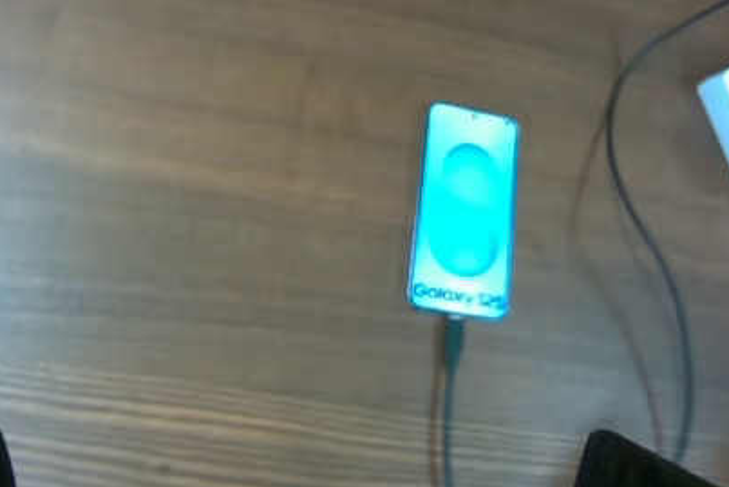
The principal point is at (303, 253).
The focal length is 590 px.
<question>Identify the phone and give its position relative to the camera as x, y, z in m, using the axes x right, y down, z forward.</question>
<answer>(0.110, -0.018, 0.398)</answer>
